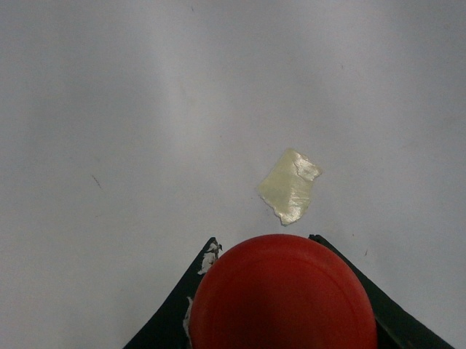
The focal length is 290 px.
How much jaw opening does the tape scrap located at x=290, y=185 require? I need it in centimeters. 2.4 cm
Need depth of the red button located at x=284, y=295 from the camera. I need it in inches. 2.5 in
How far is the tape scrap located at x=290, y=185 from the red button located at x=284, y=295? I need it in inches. 3.4 in
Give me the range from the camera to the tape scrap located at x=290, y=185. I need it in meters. 0.146 m
